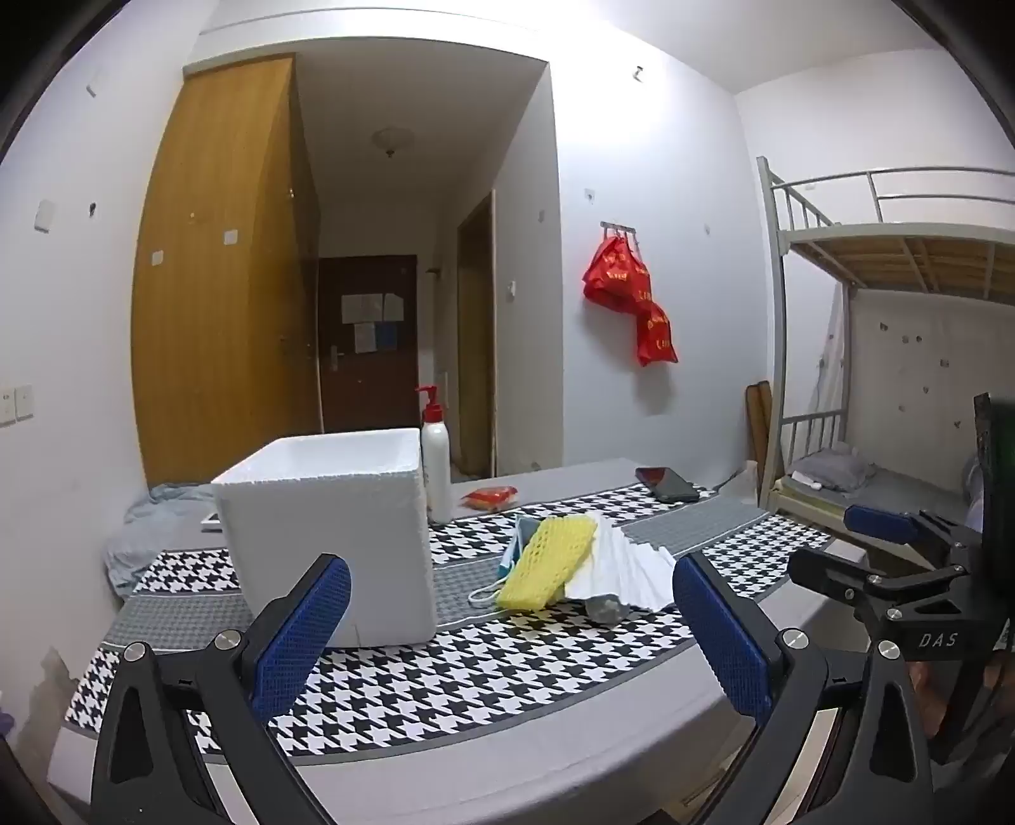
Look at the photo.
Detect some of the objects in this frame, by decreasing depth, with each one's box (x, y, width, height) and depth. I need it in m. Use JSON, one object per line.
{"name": "brown door", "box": [318, 256, 102, 176], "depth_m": 3.755}
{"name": "brown door", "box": [457, 196, 38, 281], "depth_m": 2.836}
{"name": "red plastic bag", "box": [582, 234, 96, 132], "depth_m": 1.468}
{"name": "gray pillow", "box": [788, 444, 88, 48], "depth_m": 1.265}
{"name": "black smartphone", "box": [636, 467, 64, 37], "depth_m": 0.654}
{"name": "red snack packet", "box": [461, 486, 57, 26], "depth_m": 0.601}
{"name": "white pump bottle", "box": [417, 385, 35, 139], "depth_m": 0.535}
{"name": "blue face mask", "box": [468, 516, 73, 91], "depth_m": 0.469}
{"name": "white cloth", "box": [565, 512, 111, 100], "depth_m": 0.380}
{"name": "yellow mesh sponge", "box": [497, 515, 99, 95], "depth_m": 0.372}
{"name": "white foam box", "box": [212, 429, 224, 218], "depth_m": 0.266}

